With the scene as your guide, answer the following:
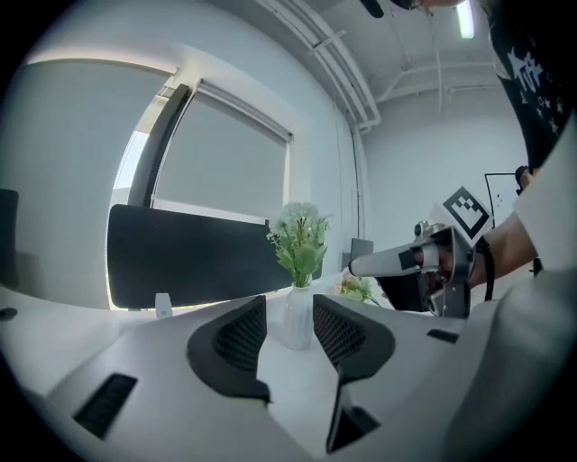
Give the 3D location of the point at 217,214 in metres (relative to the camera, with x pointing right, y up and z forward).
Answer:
(-0.324, 0.077, 0.586)

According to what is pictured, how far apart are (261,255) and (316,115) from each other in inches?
46.12

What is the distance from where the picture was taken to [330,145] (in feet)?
3.384

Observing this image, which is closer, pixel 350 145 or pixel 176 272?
pixel 176 272

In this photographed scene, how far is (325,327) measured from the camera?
8.1 centimetres

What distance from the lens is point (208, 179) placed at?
1.775 ft

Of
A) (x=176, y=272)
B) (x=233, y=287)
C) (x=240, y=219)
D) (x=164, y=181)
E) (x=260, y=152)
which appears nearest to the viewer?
(x=176, y=272)

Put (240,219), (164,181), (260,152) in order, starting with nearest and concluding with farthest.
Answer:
(164,181)
(240,219)
(260,152)

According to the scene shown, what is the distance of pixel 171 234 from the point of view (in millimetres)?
256

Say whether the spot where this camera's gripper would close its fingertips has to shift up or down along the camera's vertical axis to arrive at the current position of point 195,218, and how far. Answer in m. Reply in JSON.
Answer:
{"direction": "up", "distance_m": 0.083}

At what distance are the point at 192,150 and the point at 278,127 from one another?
23.66 inches

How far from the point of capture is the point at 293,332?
214mm

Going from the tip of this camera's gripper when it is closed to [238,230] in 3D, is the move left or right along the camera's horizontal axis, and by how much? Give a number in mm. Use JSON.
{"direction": "left", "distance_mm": 149}

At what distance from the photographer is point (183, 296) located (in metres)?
0.267

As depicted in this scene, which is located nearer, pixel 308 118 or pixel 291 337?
pixel 291 337

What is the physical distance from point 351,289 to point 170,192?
78.2cm

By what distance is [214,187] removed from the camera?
0.561 meters

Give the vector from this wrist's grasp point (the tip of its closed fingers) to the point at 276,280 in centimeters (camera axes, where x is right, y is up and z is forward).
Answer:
(-5.0, -12.5, 36.4)

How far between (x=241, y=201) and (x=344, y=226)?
0.908m

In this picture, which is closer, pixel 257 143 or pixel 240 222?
pixel 240 222

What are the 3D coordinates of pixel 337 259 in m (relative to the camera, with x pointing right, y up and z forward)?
(0.395, -0.228, 1.034)

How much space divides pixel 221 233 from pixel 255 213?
1.304 feet

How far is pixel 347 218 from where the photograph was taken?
1.231 m

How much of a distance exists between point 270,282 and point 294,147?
88.6cm

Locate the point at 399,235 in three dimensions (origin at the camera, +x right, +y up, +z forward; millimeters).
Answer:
(1381, -52, 1404)

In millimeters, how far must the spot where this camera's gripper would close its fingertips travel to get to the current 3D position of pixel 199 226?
303

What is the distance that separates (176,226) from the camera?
0.863ft
